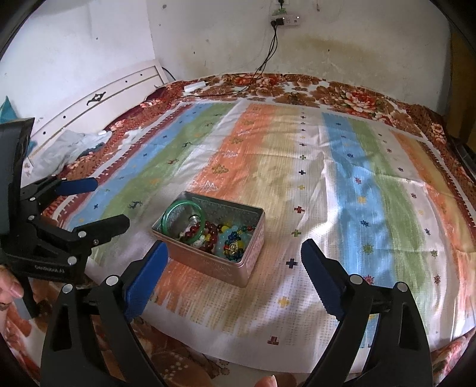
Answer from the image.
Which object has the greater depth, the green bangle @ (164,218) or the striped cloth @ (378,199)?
Comparing the striped cloth @ (378,199) and the green bangle @ (164,218), the more distant object is the striped cloth.
